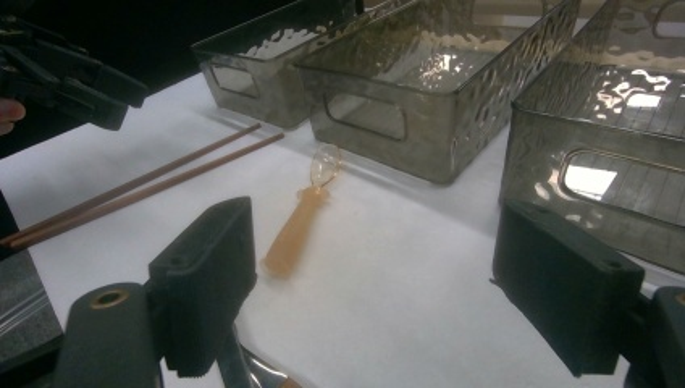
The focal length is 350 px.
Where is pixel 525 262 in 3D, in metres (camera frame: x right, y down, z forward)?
(0.042, 0.016, 0.080)

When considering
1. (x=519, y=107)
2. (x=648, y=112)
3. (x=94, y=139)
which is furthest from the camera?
(x=94, y=139)

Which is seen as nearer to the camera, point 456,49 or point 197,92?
point 456,49

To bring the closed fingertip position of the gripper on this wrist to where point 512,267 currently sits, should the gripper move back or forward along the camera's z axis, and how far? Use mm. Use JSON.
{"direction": "back", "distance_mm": 27}

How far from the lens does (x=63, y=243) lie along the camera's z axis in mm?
292

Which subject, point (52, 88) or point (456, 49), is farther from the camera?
point (456, 49)

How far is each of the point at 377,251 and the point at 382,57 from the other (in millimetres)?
251

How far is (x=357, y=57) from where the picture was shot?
14.24 inches

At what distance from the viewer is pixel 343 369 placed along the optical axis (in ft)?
0.58

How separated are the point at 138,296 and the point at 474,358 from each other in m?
0.16

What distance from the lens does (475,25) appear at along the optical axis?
43.4cm

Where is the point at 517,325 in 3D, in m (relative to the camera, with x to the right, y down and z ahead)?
(0.091, 0.068, 0.180)

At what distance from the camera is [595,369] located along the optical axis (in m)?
0.06

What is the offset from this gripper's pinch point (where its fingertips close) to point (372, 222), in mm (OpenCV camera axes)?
(13, 14, 141)

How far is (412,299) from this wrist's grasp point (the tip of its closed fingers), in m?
0.11

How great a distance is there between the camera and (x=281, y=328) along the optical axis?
0.660 ft

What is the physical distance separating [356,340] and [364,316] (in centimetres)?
1.5

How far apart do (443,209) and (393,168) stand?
0.06 m

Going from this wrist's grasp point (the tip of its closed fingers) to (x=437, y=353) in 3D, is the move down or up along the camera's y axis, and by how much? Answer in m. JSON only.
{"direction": "down", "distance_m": 0.074}

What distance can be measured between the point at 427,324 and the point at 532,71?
250mm

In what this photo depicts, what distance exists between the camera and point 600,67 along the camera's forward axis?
14.27 inches

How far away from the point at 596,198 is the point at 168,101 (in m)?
0.50

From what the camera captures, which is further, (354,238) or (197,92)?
(197,92)

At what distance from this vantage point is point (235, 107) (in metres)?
0.42

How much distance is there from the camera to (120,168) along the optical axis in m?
0.37

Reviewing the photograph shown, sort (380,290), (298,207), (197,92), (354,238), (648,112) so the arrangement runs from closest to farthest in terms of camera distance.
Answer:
(380,290), (354,238), (298,207), (648,112), (197,92)

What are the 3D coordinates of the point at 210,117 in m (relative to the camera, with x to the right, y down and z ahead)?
(-0.161, -0.094, 0.429)
